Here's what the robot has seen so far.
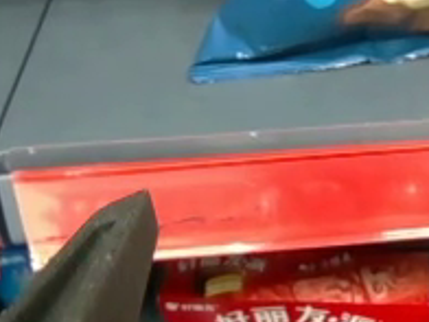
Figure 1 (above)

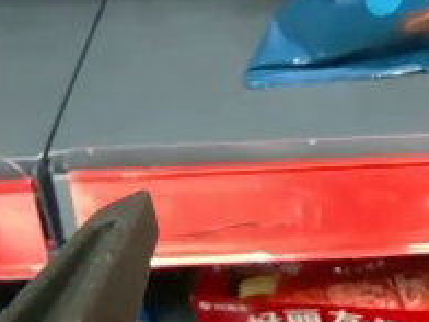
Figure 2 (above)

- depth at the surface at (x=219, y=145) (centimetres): 27.4
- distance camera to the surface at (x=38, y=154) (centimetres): 29.2
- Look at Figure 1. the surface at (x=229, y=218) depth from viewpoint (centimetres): 27.5
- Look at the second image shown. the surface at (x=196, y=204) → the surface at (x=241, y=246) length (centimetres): 2.3
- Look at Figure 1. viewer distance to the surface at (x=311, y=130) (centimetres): 27.0
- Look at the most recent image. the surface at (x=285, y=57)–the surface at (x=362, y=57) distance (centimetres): 3.1
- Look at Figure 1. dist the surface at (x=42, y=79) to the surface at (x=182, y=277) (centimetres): 31.5
